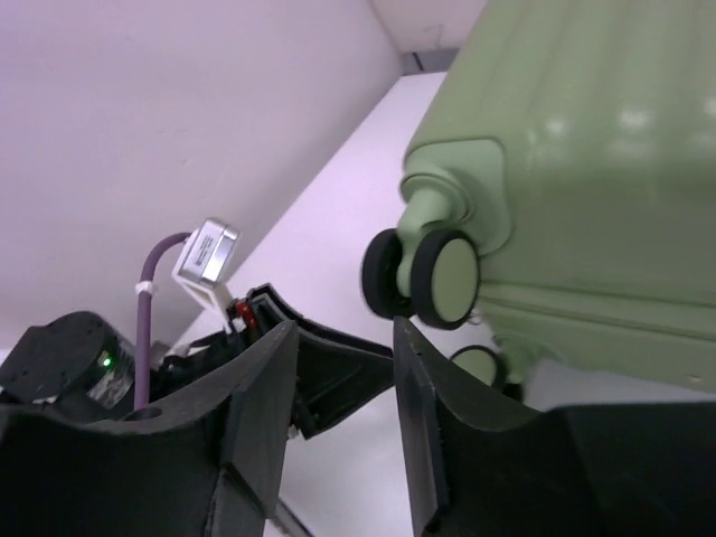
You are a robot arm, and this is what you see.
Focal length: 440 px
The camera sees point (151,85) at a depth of 65.0 centimetres.
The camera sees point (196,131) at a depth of 70.7 centimetres.
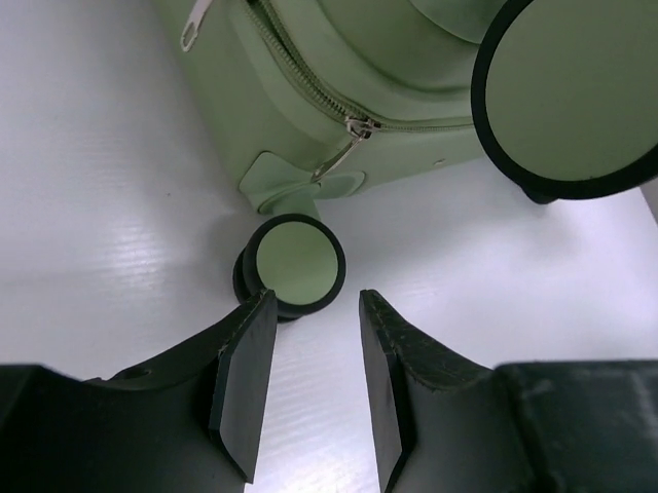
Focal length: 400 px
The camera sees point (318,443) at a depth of 23.3 centimetres.
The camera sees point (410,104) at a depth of 15.9 centimetres.
